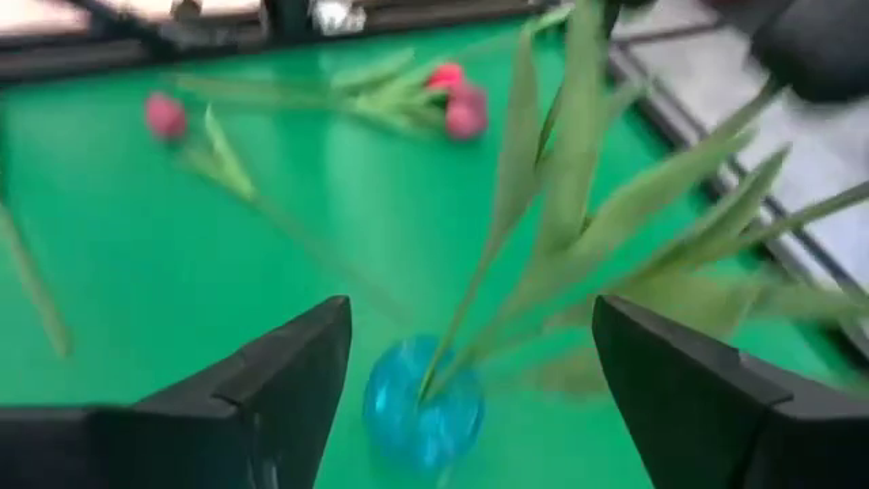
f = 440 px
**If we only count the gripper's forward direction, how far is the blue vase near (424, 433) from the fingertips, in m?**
about 0.093 meters

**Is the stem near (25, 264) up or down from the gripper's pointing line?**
down

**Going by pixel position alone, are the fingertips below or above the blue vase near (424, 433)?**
above

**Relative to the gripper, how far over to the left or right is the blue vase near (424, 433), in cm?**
1.6 centimeters to the left

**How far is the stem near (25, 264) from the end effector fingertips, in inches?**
about 16.9 inches

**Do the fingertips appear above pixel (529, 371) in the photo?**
yes

